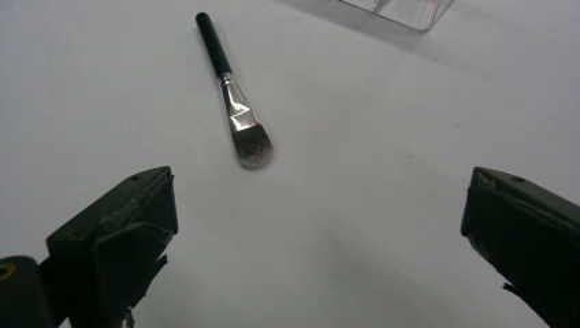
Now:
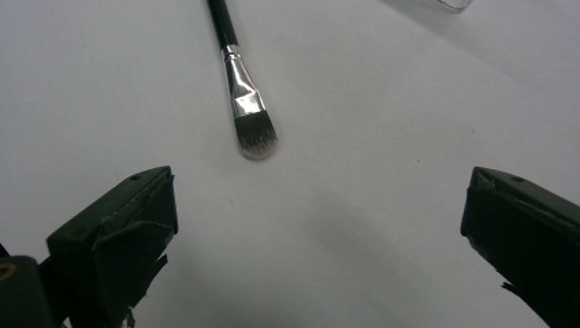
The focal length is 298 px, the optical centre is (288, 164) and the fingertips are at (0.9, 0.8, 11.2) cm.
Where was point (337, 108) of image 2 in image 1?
[326, 117]
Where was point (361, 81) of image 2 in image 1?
[346, 94]
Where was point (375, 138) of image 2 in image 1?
[365, 140]
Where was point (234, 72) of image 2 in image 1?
[229, 95]
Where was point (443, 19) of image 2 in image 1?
[412, 40]
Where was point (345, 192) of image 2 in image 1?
[341, 191]
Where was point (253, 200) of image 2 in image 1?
[253, 205]
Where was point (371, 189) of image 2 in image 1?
[366, 186]
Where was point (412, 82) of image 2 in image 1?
[393, 91]
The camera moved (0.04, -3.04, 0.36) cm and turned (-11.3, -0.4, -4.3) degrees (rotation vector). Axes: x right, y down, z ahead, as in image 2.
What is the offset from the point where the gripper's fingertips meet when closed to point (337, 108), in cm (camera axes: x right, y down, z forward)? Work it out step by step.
Same point in image 1: (326, 117)
Lens distortion: small
Without the rotation = (326, 117) rotated by (11.3, 0.4, 4.3) degrees = (336, 57)
Disparity in y = 57 - 108 = -51 px
Pixels from centre = 57 - 164 = -107 px
Depth = (focal length × move down - pixels from centre × move ahead) / disparity = (298 × (-3.04) - (-107) × 0.36) / (-51) = (-905.92 - (-38.52)) / (-51) = -867.4 / (-51) = 17.0 cm
Right of the camera = (x - centre x) × depth / focal length = (337 - 288) × 17.0 / 298 = 2.8 cm
Down from the camera = (y - centre y) × depth / focal length = (108 - 164) × 17.0 / 298 = -3.2 cm
Offset = (right, down, depth) - fingertips = (2.8, -3.2, 17.0) - (0.9, 0.8, 11.2) = (1.9, -4.0, 5.8) cm
Would the fingertips close on that exact spot? no
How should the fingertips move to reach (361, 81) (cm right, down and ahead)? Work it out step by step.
Same point in image 1: (346, 94)
Lens distortion: small
Without the rotation = (346, 94) rotated by (11.3, 0.4, 4.3) degrees = (360, 33)
Disparity in y = 33 - 81 = -48 px
Pixels from centre = 33 - 164 = -131 px
Depth = (focal length × move down - pixels from centre × move ahead) / disparity = (298 × (-3.04) - (-131) × 0.36) / (-48) = (-905.92 - (-47.16)) / (-48) = -858.76 / (-48) = 17.9 cm
Right of the camera = (x - centre x) × depth / focal length = (361 - 288) × 17.9 / 298 = 4.4 cm
Down from the camera = (y - centre y) × depth / focal length = (81 - 164) × 17.9 / 298 = -5.0 cm
Offset = (right, down, depth) - fingertips = (4.4, -5.0, 17.9) - (0.9, 0.8, 11.2) = (3.5, -5.8, 6.7) cm
Would the fingertips close on that exact spot? no
